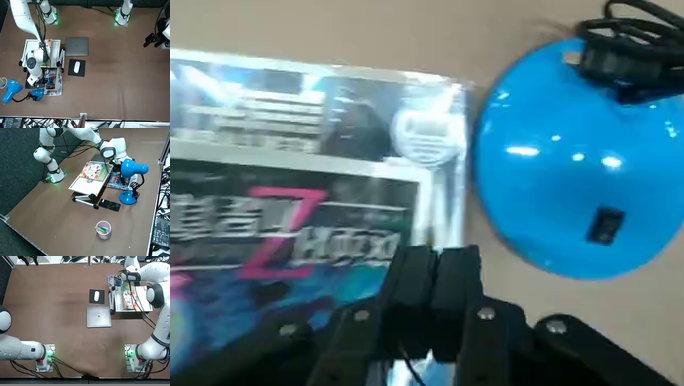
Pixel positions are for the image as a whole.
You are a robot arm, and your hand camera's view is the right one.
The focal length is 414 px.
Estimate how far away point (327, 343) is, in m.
0.091
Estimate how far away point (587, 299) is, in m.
0.241
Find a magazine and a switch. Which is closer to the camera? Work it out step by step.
Magazine: pixel (259, 200), depth ~ 18.1 cm
Switch: pixel (606, 225), depth ~ 20.8 cm
Compare the depths: 18.1 < 20.8
Answer: magazine
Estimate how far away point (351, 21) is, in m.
0.221
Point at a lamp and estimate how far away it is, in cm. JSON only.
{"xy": [577, 168], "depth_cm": 23.5}
